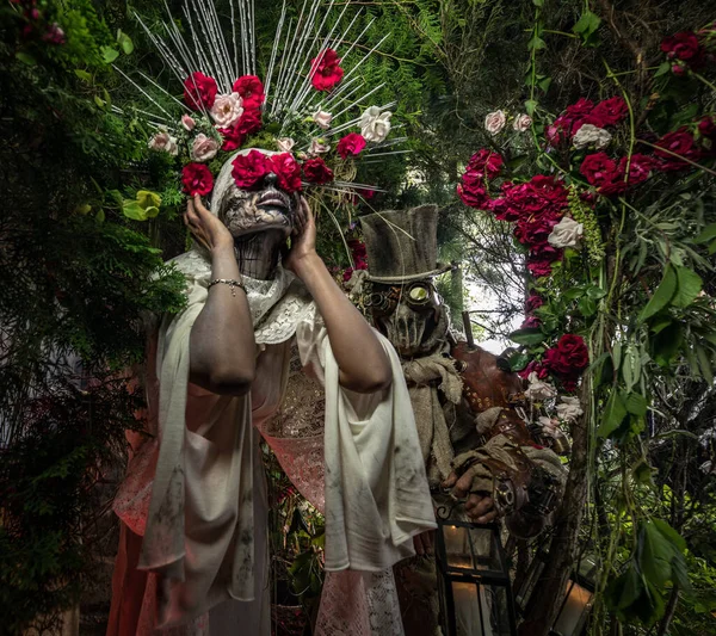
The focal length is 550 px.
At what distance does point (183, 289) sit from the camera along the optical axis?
3.69 ft

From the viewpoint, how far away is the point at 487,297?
112 inches

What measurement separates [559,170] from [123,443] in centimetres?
129

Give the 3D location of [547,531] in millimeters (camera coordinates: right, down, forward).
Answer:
(553, 625, 1599)

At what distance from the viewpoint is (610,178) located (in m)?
1.32

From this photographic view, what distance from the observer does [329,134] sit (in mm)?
1406

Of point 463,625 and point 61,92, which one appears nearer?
point 61,92

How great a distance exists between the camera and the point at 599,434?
1.10 metres

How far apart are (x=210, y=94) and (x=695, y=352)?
4.01 ft

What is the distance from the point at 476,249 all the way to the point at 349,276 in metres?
1.16

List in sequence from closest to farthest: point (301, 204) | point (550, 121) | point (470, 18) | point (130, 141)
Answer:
point (130, 141)
point (301, 204)
point (550, 121)
point (470, 18)

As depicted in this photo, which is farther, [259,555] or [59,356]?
[259,555]

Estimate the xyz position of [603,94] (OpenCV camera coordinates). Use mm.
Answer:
(736, -670, 1641)

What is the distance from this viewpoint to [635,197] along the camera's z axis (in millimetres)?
1388

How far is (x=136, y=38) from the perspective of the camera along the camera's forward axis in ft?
4.69

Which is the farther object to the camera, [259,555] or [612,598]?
[259,555]

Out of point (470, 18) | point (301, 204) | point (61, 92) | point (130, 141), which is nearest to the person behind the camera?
point (61, 92)

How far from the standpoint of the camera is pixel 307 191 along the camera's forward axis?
5.00ft

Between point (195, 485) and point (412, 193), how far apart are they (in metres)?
1.66

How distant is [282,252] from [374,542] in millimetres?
683

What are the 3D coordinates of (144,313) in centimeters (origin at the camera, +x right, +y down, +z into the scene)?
(-46, -1, 118)

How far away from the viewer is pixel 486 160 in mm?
1626

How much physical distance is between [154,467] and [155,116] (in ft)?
2.81
